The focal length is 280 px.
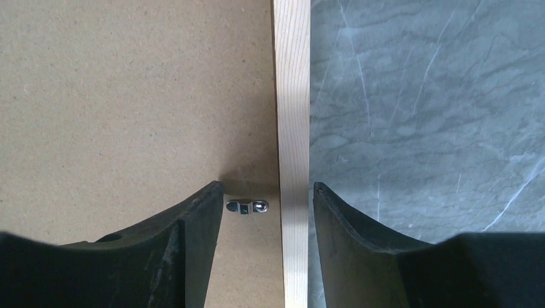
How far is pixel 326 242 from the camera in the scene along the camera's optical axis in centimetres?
11.0

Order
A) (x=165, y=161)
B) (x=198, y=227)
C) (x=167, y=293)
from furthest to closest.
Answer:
(x=165, y=161) > (x=198, y=227) > (x=167, y=293)

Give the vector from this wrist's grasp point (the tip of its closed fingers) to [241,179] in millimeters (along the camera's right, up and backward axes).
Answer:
(-14, 4, -5)

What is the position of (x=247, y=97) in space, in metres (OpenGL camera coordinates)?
(-0.015, 0.027, -0.137)

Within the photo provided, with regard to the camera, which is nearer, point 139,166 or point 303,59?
point 303,59

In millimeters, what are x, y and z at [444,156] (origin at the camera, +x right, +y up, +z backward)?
(93, -2, -155)

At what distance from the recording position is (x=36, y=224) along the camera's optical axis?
166 mm

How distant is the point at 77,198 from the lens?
158 millimetres

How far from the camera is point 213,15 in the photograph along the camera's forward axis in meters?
0.123

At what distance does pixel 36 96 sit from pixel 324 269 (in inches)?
6.25

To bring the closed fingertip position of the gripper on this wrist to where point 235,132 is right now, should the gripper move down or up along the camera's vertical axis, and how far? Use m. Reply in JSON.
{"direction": "up", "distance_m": 0.029}

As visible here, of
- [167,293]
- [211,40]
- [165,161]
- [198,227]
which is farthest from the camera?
[165,161]

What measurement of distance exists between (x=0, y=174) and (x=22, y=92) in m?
0.053

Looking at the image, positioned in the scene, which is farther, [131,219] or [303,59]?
[131,219]

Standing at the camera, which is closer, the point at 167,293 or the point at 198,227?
the point at 167,293

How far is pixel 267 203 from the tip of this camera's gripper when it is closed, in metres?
0.014

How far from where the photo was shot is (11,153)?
148mm

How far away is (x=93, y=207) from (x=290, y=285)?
0.422 ft

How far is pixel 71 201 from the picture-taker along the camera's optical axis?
159 millimetres

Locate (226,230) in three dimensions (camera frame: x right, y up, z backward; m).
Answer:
(-0.030, -0.046, -0.167)

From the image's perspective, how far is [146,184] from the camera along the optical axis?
0.505 feet

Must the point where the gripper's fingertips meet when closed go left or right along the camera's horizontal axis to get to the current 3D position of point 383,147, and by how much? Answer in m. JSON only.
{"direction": "right", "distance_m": 0.064}

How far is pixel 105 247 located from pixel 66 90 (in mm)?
113

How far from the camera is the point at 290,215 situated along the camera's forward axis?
0.159 meters

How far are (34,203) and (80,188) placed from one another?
3.2cm

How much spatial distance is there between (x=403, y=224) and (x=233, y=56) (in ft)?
0.462

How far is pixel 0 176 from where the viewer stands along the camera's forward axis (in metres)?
0.154
